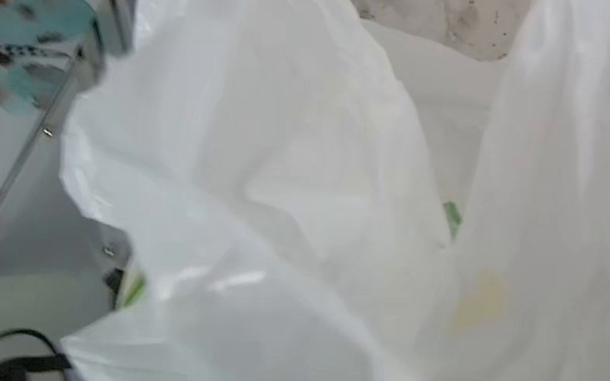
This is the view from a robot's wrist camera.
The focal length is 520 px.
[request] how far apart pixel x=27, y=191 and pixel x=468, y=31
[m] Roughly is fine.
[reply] Around 0.49 meters.
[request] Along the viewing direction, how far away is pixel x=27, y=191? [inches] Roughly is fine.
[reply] Around 23 inches.
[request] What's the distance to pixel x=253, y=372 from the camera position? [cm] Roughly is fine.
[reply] Around 10 centimeters.
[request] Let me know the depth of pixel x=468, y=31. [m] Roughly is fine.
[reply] Around 0.21 meters.
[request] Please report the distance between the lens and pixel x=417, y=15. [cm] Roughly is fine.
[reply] Around 24 centimeters.
